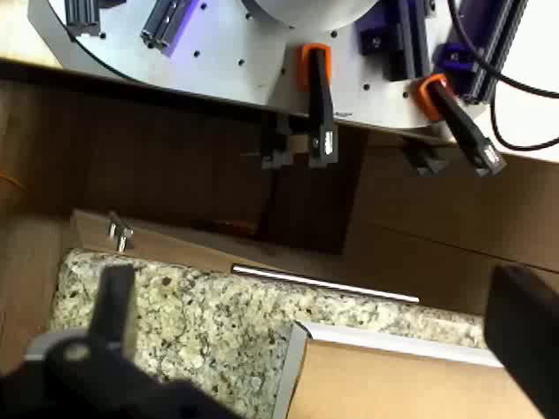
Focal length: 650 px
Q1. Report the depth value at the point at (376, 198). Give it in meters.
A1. 1.375 m

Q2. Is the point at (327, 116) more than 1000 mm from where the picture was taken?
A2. No

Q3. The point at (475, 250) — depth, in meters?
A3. 1.033 m

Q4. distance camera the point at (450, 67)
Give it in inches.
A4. 24.4 in

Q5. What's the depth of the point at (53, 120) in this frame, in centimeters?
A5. 122.7 cm

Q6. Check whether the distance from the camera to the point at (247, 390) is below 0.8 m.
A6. Yes

